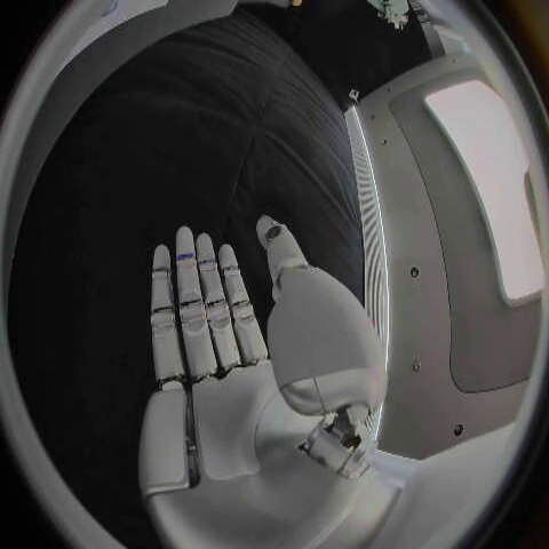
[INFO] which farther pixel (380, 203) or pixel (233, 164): Pixel (380, 203).
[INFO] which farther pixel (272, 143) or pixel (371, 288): Pixel (371, 288).
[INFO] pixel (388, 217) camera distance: 4.6 feet.
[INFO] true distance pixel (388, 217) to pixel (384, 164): 2.2 feet.
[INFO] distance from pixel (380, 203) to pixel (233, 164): 5.7 feet.
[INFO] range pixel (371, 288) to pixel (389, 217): 2.3 feet.
